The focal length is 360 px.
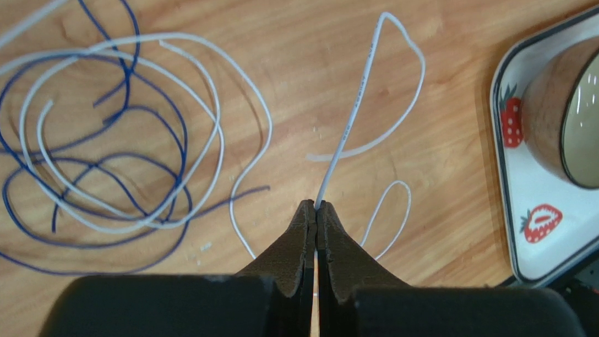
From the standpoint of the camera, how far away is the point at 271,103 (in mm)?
249

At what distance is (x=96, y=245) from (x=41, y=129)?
0.078 meters

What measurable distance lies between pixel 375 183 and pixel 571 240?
29.5 centimetres

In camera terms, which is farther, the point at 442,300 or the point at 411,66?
the point at 411,66

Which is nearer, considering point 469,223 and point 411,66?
point 411,66

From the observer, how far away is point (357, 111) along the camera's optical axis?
27.3 cm

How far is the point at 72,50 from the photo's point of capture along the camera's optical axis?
204 mm

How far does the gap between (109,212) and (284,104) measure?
0.439ft

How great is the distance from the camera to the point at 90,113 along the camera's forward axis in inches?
8.48

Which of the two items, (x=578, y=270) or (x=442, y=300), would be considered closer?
(x=442, y=300)

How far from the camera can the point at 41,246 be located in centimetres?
22.6

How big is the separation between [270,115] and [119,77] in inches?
3.73

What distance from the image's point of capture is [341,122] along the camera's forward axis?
27.1 cm

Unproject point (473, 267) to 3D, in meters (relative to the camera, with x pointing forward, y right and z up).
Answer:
(0.368, 0.185, -0.105)

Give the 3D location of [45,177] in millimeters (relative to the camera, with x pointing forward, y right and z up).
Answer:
(217, -149, -5)

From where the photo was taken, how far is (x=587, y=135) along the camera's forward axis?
317 millimetres

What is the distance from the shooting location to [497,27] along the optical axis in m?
0.296

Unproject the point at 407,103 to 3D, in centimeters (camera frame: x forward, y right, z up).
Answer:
(28.6, 8.8, 5.3)

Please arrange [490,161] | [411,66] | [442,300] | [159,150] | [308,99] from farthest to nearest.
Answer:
[490,161]
[411,66]
[308,99]
[159,150]
[442,300]

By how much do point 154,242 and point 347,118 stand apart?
0.163 metres

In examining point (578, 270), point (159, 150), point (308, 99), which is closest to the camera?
point (159, 150)

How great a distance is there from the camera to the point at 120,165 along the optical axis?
0.748ft

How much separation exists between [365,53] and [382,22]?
1.01 inches
